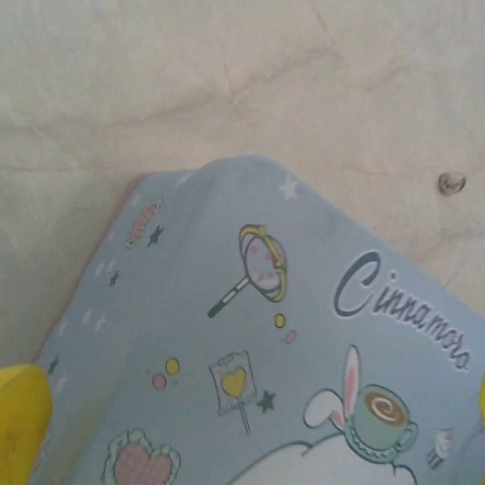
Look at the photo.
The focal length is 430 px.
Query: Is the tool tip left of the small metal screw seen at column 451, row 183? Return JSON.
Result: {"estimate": true}
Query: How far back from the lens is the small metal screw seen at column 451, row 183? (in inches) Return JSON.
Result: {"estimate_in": 11.1}
